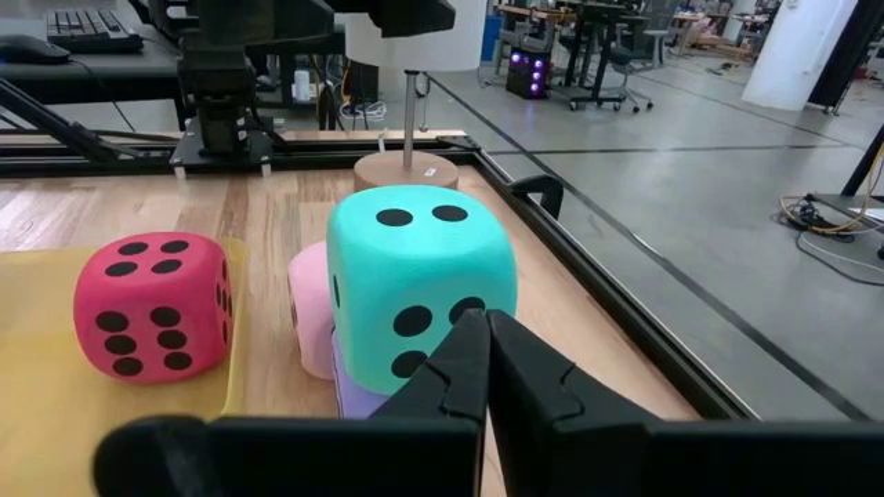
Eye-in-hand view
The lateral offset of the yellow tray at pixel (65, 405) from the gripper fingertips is 255 millimeters to the left.
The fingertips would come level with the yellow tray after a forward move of 138 millimeters.
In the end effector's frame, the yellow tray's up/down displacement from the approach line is 140 millimeters down.
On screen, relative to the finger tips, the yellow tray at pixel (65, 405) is lower.
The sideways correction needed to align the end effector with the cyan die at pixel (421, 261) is 20 millimeters to the left.
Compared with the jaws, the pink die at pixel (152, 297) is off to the left.
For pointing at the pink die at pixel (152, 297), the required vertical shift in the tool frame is down.
